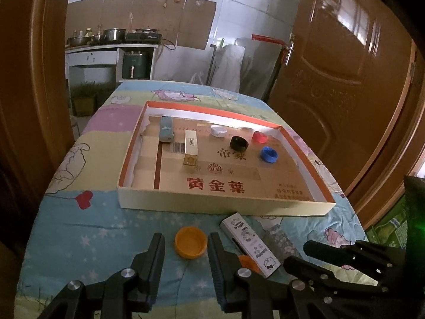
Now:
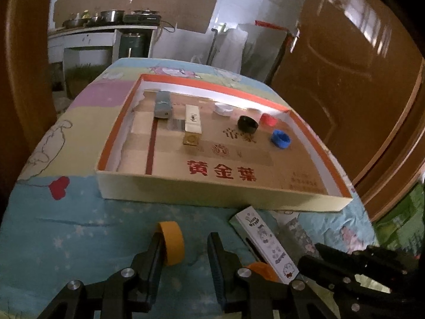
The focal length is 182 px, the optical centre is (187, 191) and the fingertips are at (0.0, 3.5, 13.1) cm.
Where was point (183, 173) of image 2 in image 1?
[183, 188]
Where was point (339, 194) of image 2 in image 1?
[324, 200]
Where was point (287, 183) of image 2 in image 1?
[272, 193]
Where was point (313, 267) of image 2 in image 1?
[295, 266]
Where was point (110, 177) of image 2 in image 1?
[126, 192]
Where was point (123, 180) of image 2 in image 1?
[137, 194]
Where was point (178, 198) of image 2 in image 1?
[180, 208]
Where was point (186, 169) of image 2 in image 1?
[186, 185]
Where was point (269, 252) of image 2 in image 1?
[251, 248]
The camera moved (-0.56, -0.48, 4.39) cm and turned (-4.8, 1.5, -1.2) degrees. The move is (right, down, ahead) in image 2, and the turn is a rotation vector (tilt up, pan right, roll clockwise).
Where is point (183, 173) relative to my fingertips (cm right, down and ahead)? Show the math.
Match in image 1: (183, 188)
Lens distortion: small
Corrected for the turn = (183, 188) rotated by (4.8, -1.5, 1.2) degrees = (178, 173)
Disparity in x = 178 - 183 = -5 px, too small to triangulate
Estimated depth ≈ 17.1 cm
Right of the camera = (x - centre x) × depth / focal length = (183 - 187) × 17.1 / 182 = -0.4 cm
Down from the camera = (y - centre y) × depth / focal length = (173 - 191) × 17.1 / 182 = -1.7 cm
From the fingertips = (right, down, depth) - fingertips = (-0.4, -1.7, 17.1) - (0.0, 3.5, 13.1) = (-0.4, -5.2, 4.0) cm
Would the fingertips close on that exact spot? no
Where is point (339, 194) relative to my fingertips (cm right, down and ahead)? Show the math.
Match in image 1: (324, 200)
Lens distortion: too large to triangulate
Estimated depth ≈ 19.5 cm
Right of the camera ≈ 22.0 cm
Down from the camera ≈ 0.5 cm
From the fingertips = (right, down, depth) - fingertips = (22.0, 0.5, 19.5) - (0.0, 3.5, 13.1) = (22.0, -3.0, 6.4) cm
Would the fingertips close on that exact spot? no
